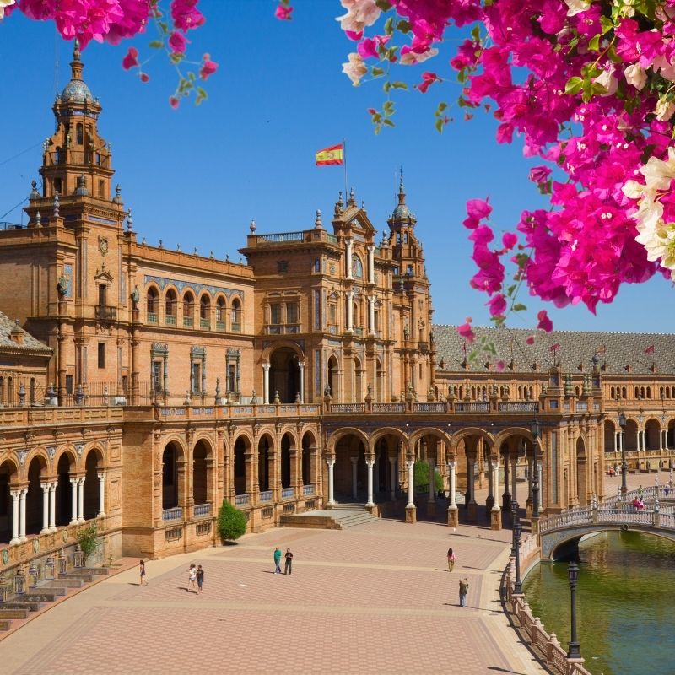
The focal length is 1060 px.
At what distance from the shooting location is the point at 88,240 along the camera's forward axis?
5681 centimetres

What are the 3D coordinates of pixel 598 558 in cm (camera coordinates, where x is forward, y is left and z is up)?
(6088, -1504, -1270)

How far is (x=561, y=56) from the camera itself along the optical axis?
20.7ft

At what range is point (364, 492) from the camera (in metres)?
75.2

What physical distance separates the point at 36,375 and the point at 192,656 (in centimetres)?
2330

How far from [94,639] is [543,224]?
33.4m

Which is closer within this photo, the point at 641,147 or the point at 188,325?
the point at 641,147

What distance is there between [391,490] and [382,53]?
231 feet

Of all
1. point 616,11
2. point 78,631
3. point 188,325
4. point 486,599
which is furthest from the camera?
point 188,325

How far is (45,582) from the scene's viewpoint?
44.1 meters

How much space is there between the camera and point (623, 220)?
5688 mm

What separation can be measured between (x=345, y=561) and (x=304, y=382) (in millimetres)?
21608

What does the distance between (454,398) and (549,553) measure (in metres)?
13.2

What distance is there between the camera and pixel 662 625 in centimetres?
4347

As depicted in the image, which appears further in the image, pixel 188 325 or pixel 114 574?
pixel 188 325

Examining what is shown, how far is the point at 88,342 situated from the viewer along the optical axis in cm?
5681

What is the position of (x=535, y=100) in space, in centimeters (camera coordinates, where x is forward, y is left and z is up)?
(661, -124, 148)

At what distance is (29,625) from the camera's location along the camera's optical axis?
38.3 meters

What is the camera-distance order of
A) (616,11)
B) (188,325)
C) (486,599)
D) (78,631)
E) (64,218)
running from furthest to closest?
(188,325) > (64,218) > (486,599) > (78,631) > (616,11)

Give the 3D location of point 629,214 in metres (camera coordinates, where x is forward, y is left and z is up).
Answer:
(5.44, -1.50, 0.63)

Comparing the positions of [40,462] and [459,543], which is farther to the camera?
[459,543]

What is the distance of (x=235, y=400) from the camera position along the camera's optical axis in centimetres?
7100

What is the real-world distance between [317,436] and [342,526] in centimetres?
820
